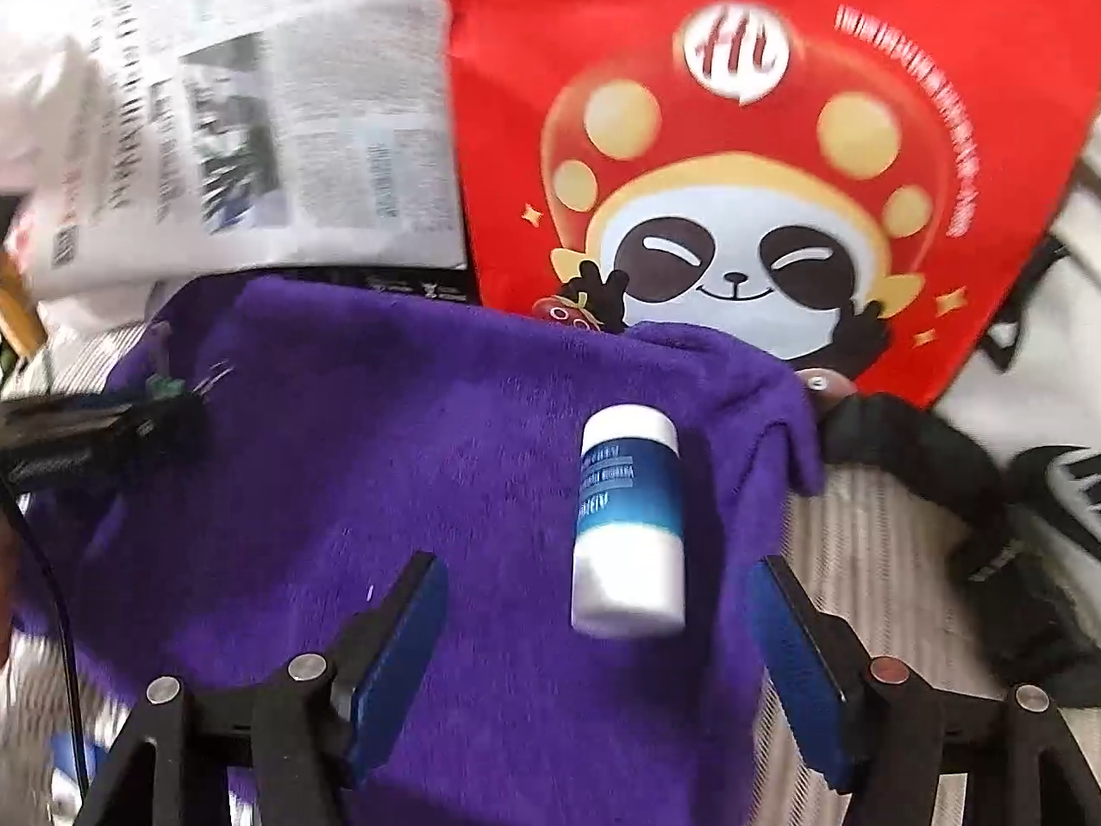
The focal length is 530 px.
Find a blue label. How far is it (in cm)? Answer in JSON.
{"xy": [632, 483], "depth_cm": 17.5}
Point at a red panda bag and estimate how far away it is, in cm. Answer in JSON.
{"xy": [785, 97], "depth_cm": 13.8}
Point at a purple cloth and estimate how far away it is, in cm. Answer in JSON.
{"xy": [566, 782], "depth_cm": 14.3}
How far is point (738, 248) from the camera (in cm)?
18.3
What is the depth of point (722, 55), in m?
0.134
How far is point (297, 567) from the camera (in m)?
0.183
